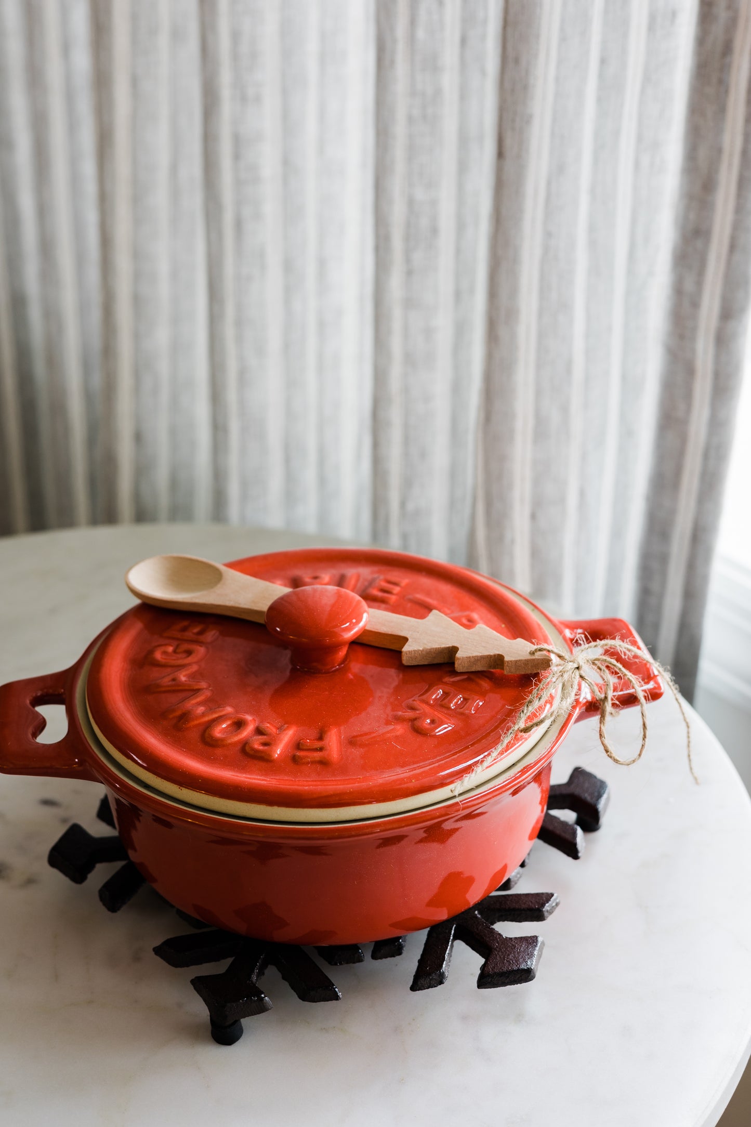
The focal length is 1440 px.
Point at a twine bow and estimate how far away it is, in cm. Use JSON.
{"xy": [599, 690], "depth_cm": 42.9}
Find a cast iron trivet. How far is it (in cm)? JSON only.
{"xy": [300, 966], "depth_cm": 42.2}
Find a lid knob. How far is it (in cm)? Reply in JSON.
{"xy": [318, 625], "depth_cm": 42.1}
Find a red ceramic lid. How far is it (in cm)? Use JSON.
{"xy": [296, 713], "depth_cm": 41.2}
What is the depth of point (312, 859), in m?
0.389
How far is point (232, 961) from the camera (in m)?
0.431
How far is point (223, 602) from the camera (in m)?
0.461
